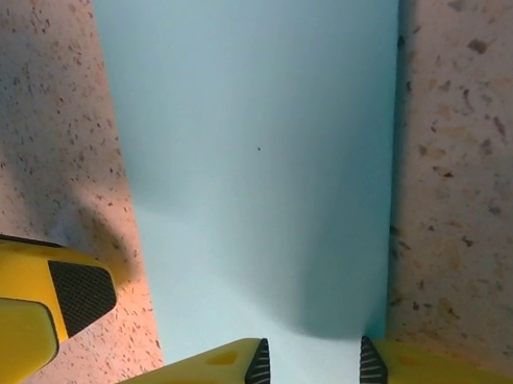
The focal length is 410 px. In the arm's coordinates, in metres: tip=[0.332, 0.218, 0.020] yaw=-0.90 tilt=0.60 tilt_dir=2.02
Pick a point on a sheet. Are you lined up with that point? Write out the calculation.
Sheet: pixel (255, 141)
Spot straight below the gripper: (340, 332)
Gap right in the image ≈ -0.023 m
Gap up in the image ≈ 0.046 m
Image right, in the arm's axes = (cos(yaw), sin(yaw)) = (cos(-0.90), sin(-0.90)) = (0.622, -0.783)
Image up, in the arm's axes = (-sin(yaw), cos(yaw)) = (0.783, 0.622)
Move = gap right × image right + gap up × image up = -0.023 × (0.622, -0.783) + 0.046 × (0.783, 0.622) = (0.022, 0.047) m
Target = tip + move = (0.332, 0.218) + (0.022, 0.047) = (0.354, 0.265) m
Distance to move = √(0.022² + 0.047²) = 0.052 m
Lined up (within 0.02 m)? 0.052 ≥ 0.02, so no
